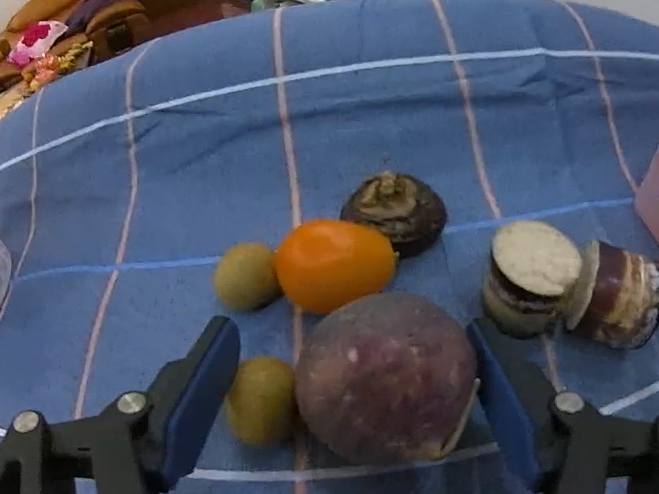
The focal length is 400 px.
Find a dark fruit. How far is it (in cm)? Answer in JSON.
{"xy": [394, 214], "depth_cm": 14.8}
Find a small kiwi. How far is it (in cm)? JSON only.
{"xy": [262, 399], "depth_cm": 10.3}
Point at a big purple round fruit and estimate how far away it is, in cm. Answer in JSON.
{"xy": [386, 395], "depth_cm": 8.2}
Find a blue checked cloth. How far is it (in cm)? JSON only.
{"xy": [362, 105], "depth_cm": 18.6}
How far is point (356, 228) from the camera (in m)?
0.135
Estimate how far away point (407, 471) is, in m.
0.102
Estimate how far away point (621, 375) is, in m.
0.110
